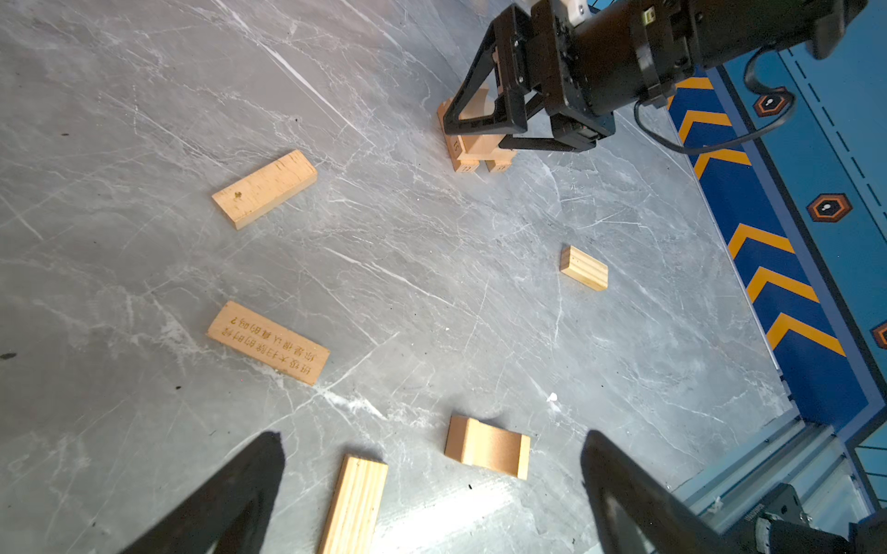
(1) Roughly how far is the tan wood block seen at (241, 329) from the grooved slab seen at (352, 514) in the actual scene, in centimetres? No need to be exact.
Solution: Approximately 13 cm.
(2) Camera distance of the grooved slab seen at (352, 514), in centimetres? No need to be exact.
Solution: Approximately 20 cm.
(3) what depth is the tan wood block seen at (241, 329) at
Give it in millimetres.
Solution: Approximately 207 mm.
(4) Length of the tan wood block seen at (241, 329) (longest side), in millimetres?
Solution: Approximately 75 mm.
